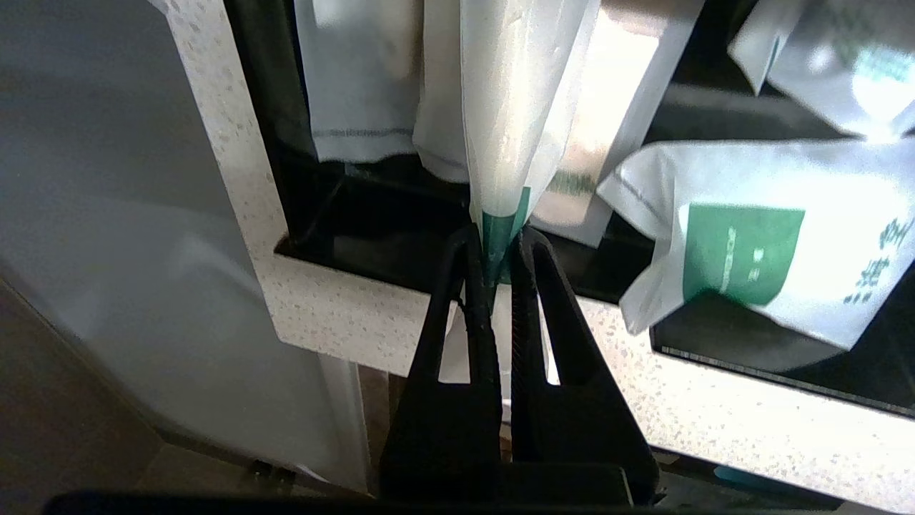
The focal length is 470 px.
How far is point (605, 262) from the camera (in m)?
0.159
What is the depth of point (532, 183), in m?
0.117
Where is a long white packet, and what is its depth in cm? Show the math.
Position in the image: (776, 219)
Edge pixels: (756, 142), (759, 312)
Span in the image = sqrt((759 - 756)^2 + (312 - 142)^2) = 170 px
True span: about 4.4 cm
Distance from the camera = focal length * true span / span in the image = 470 * 4.4 / 170 = 12.2 cm
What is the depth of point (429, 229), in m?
0.165
